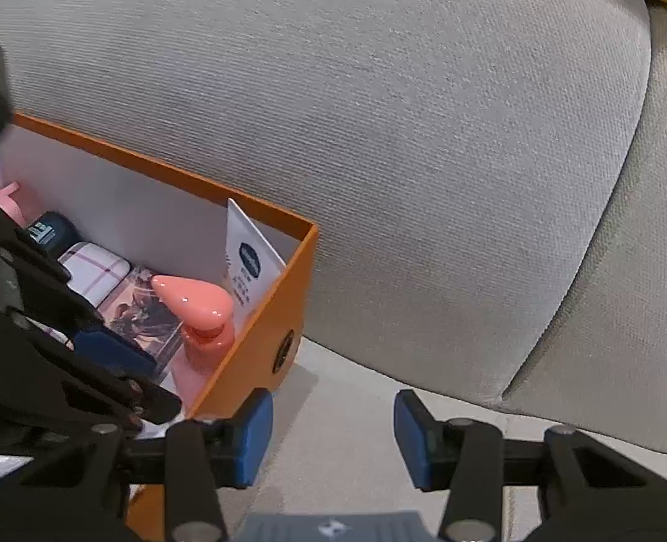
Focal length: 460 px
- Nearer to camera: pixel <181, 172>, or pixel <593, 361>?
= pixel <181, 172>
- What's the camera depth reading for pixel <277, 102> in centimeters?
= 25.9
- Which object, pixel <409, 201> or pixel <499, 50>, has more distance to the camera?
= pixel <409, 201>
